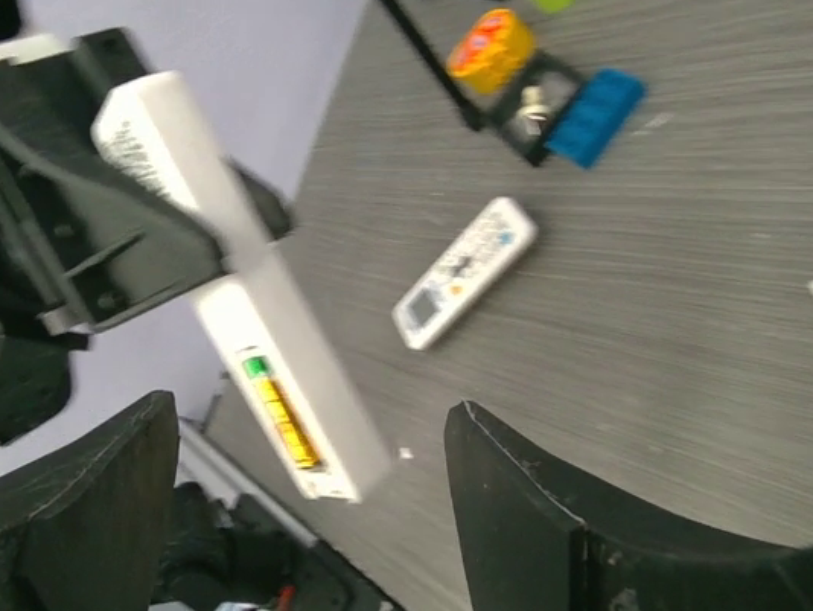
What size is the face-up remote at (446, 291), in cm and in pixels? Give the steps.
True span ≈ 13.2 cm
Opposite edges: (404, 338), (522, 210)
Span in pixels = sqrt((522 - 404)^2 + (338 - 210)^2) = 174 px
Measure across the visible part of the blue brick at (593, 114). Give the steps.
True span ≈ 3.7 cm
Opposite edges: (574, 100), (617, 132)
Span in pixels = sqrt((617 - 574)^2 + (132 - 100)^2) = 54 px
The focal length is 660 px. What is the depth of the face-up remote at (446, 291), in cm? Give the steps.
Distance = focal length * true span / span in pixels = 660 * 13.2 / 174 = 50.1 cm
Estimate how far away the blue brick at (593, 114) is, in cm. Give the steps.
Distance = focal length * true span / span in pixels = 660 * 3.7 / 54 = 45.2 cm
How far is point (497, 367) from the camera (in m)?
0.48
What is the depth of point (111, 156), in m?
0.22
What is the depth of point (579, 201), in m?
0.46
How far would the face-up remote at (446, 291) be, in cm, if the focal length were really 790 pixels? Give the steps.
Distance = focal length * true span / span in pixels = 790 * 13.2 / 174 = 59.9 cm
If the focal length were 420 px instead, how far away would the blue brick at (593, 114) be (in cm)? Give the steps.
Distance = focal length * true span / span in pixels = 420 * 3.7 / 54 = 28.8 cm
